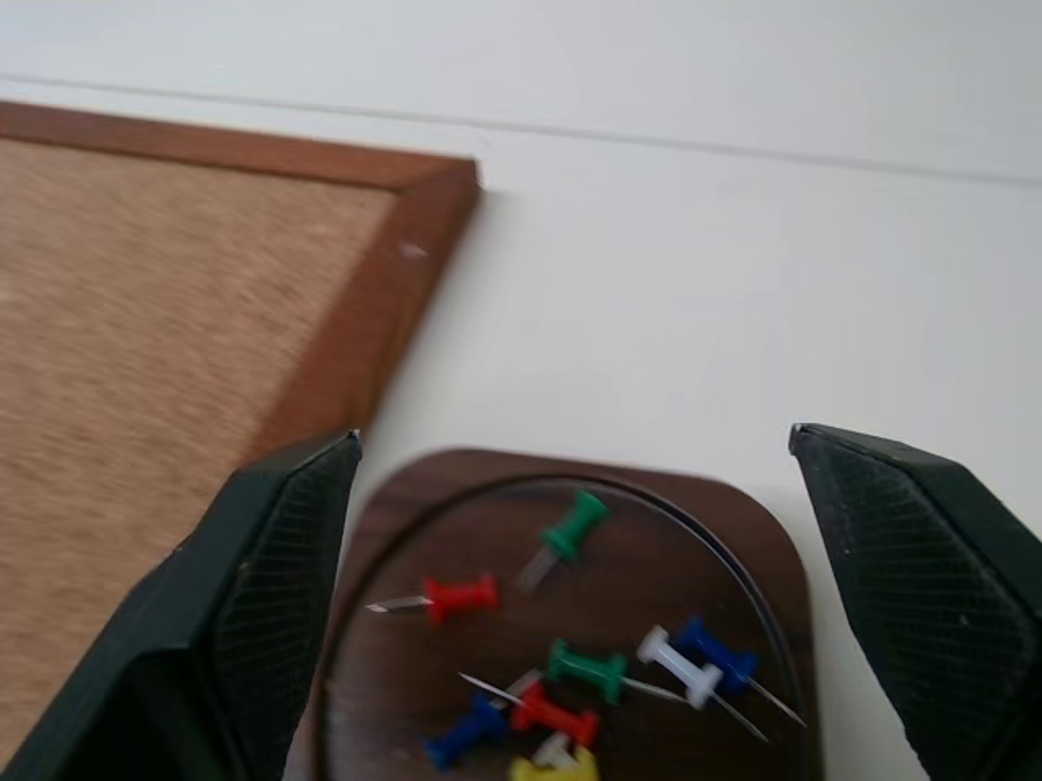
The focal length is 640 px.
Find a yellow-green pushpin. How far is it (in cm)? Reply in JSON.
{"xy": [562, 541], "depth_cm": 12.9}
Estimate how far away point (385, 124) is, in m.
0.234
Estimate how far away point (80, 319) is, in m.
0.176
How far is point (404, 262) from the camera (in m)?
0.177
